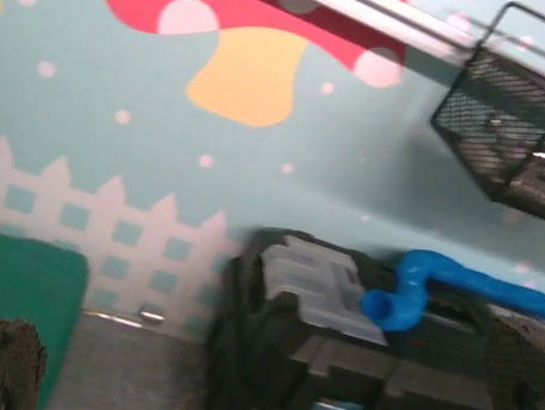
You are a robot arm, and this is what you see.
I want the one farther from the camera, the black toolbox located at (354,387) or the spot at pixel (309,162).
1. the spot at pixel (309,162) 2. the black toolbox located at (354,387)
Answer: 1
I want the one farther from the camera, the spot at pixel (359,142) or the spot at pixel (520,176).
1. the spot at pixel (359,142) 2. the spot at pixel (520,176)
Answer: 1
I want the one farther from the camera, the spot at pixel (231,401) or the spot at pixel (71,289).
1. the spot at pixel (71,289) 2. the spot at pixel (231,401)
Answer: 1
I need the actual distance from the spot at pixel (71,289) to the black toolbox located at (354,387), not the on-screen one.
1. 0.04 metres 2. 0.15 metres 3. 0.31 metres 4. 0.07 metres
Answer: 3
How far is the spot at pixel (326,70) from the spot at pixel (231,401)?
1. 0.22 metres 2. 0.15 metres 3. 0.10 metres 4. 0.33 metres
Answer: 4
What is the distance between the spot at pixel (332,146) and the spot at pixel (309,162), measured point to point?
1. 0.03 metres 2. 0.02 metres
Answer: 1
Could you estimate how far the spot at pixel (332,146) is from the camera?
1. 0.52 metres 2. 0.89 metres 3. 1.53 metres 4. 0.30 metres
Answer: 1
